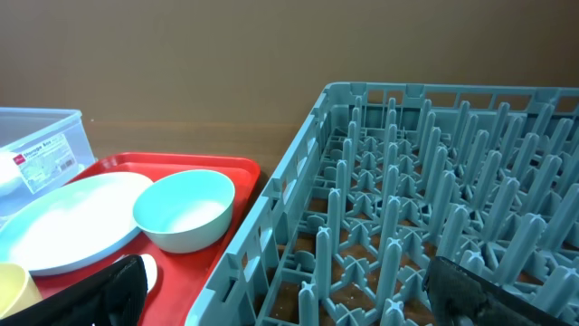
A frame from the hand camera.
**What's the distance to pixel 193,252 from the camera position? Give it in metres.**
0.335

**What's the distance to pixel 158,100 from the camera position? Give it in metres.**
0.669

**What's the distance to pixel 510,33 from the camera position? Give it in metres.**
0.492

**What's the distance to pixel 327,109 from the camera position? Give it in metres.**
0.496

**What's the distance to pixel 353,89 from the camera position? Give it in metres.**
0.527

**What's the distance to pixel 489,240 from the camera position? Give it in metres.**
0.303

